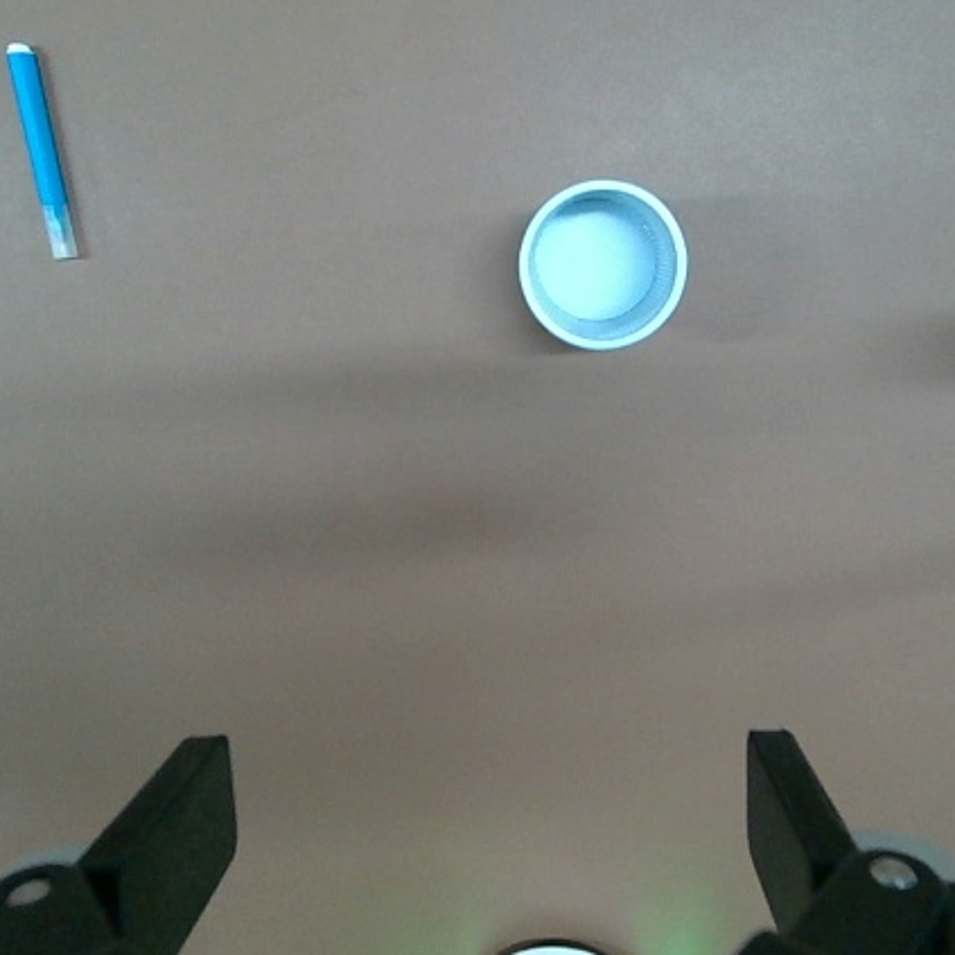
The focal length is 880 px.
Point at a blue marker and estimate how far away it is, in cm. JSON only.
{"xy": [25, 66], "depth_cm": 53.8}
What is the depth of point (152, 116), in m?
0.55
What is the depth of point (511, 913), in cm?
67.8
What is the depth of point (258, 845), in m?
0.68
